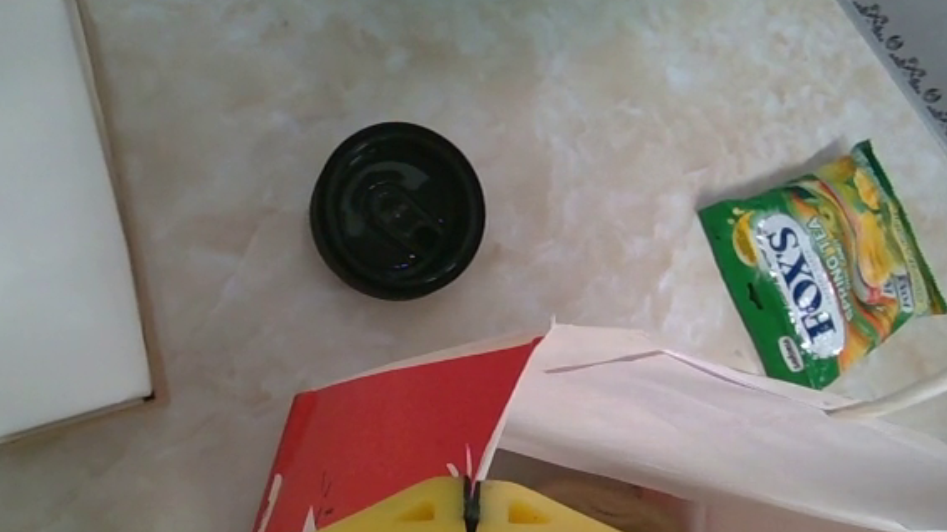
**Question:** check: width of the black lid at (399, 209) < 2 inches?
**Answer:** No

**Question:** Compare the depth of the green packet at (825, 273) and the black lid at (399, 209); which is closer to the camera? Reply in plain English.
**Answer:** Closer: the black lid

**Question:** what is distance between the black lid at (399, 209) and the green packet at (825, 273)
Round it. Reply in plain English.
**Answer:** 11 inches or so.

